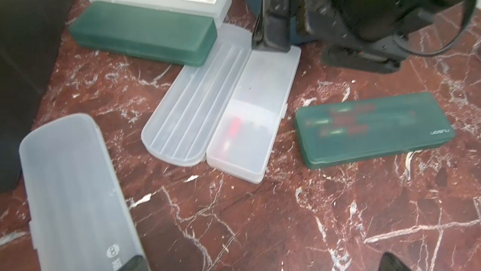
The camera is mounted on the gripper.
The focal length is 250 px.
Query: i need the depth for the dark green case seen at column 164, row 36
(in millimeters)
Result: ~336 mm.
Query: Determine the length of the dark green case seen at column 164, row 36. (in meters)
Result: ~0.201 m.
